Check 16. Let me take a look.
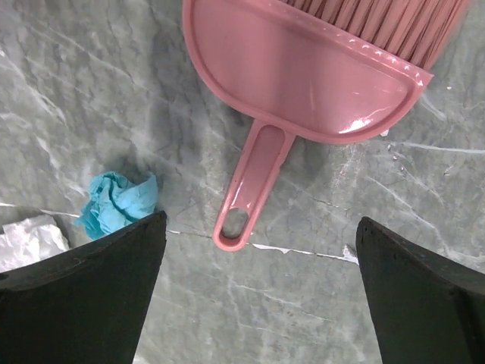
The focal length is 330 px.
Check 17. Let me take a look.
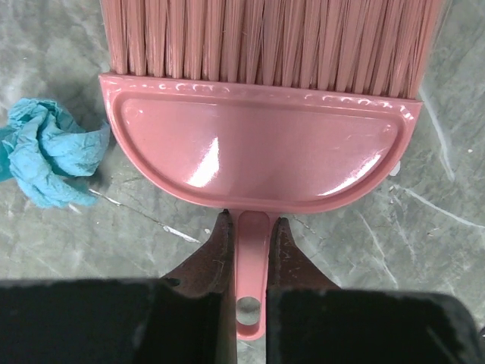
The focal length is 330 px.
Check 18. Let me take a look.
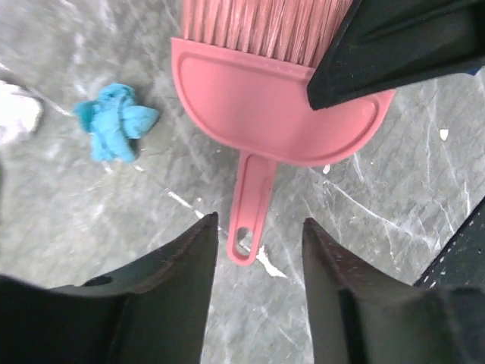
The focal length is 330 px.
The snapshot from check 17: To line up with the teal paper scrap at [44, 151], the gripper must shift left.
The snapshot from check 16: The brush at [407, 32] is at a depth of 0.154 m.
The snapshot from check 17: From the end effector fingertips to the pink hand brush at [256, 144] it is 0.039 m.
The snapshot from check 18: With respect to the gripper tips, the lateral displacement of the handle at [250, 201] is 0.008 m to the left.
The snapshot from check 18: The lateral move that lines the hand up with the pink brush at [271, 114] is 0.005 m to the right.
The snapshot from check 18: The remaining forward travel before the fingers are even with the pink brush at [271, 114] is 0.060 m.
